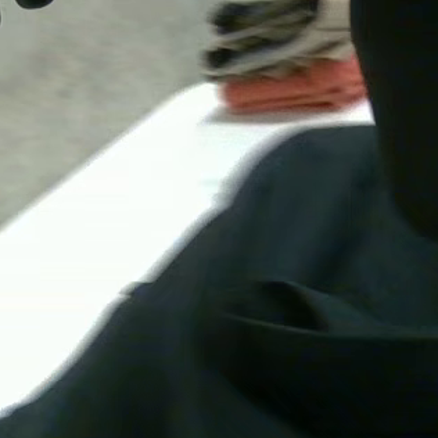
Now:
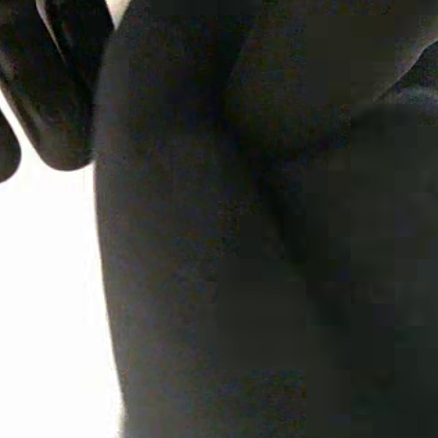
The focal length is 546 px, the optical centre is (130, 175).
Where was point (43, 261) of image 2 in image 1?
[64, 159]
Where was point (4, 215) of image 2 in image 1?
[43, 99]
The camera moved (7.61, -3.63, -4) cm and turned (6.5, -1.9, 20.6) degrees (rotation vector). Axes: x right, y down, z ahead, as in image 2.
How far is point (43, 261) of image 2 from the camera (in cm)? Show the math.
Match in image 1: (64, 159)
Lens distortion: small
With the camera's turn undone = (64, 159) rotated by (-6.5, 1.9, -20.6) degrees = (91, 241)
Disparity in x = 91 - 43 = 48 px
Pixels from centre = 91 - 130 = -39 px
Depth = (focal length × move right - pixels from centre × move ahead) / disparity = (546 × 7.61 - (-39) × (-4)) / 48 = (4155.06 - 156) / 48 = 3999.06 / 48 = 83.3 cm
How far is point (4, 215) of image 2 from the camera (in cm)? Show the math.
Match in image 1: (43, 99)
Lens distortion: small
With the camera's turn undone = (43, 99) rotated by (-6.5, 1.9, -20.6) degrees = (52, 192)
Disparity in x = 52 - 4 = 48 px
Pixels from centre = 52 - 130 = -78 px
Depth = (focal length × move right - pixels from centre × move ahead) / disparity = (546 × 7.61 - (-78) × (-4)) / 48 = (4155.06 - 312) / 48 = 3843.06 / 48 = 80.1 cm
